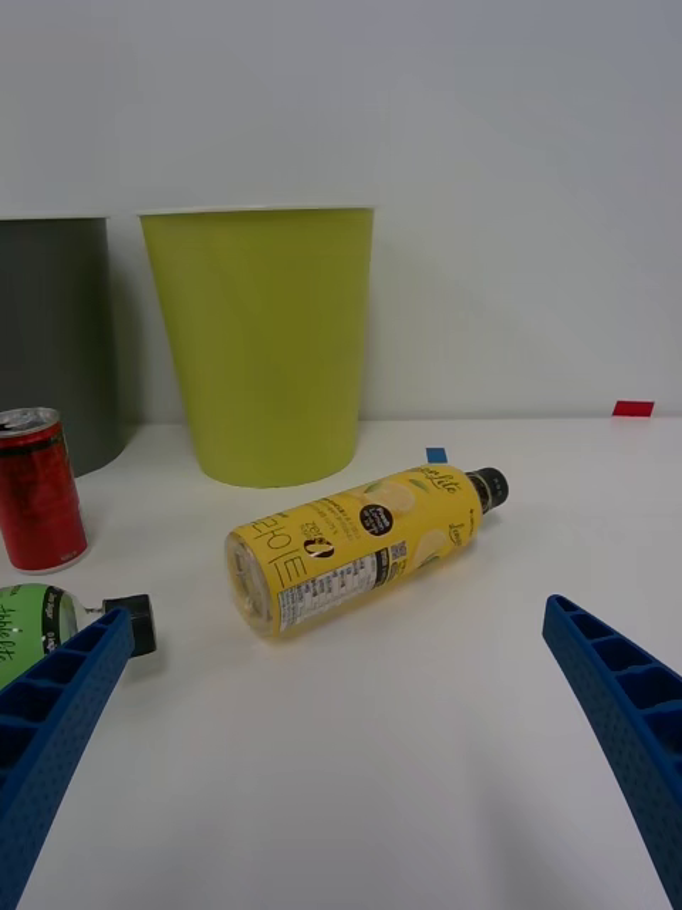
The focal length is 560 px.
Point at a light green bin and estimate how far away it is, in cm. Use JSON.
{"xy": [269, 339], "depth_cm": 43.1}
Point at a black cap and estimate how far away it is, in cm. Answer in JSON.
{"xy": [490, 488], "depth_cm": 40.1}
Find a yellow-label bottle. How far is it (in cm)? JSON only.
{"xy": [280, 573], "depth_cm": 29.2}
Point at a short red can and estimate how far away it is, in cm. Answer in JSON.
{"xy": [39, 498], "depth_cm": 36.7}
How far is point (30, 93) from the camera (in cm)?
50.6
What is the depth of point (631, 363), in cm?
62.5
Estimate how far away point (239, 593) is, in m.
0.326
